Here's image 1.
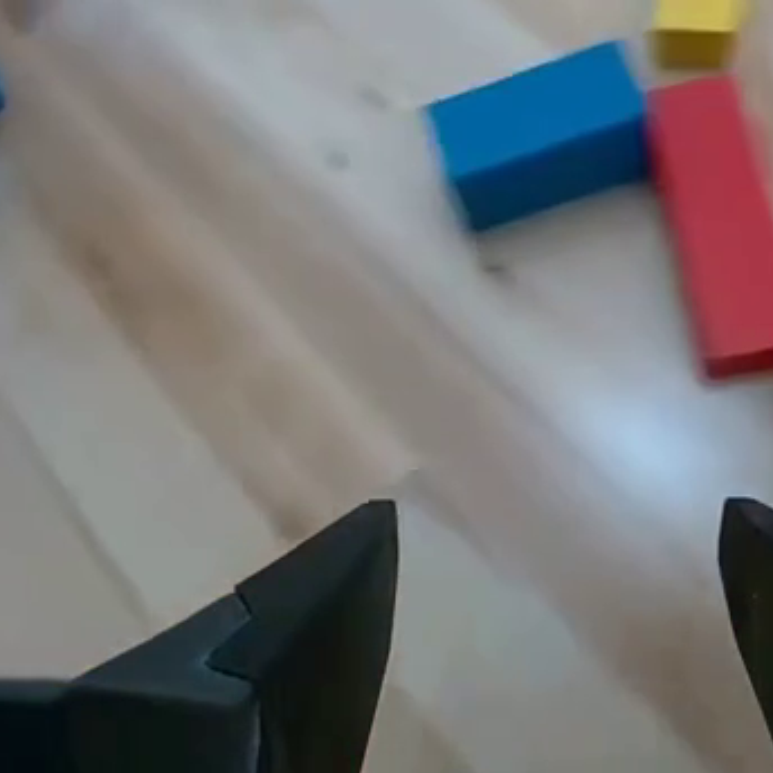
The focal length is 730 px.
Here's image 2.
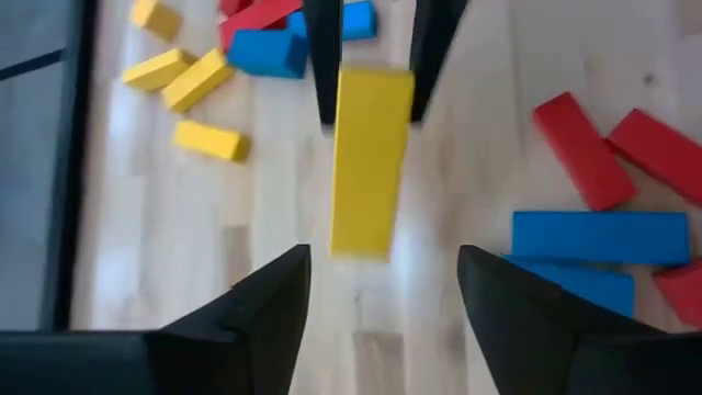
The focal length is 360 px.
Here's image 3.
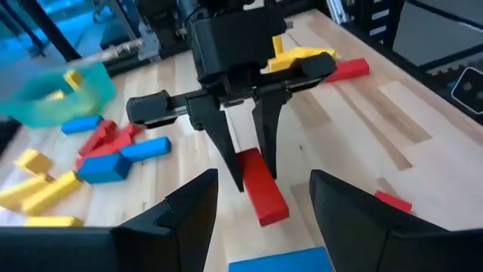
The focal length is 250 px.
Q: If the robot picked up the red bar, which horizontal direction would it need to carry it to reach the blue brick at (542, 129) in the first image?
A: left
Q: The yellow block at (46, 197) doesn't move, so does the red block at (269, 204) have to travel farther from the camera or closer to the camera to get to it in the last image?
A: farther
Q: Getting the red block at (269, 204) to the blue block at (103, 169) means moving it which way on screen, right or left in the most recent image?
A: left
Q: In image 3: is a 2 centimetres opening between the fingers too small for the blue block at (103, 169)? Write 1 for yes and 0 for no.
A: 1
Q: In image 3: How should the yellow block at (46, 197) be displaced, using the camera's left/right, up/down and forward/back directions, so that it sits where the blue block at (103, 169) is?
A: 8.4 centimetres right, then 4.0 centimetres up, then 0.7 centimetres back
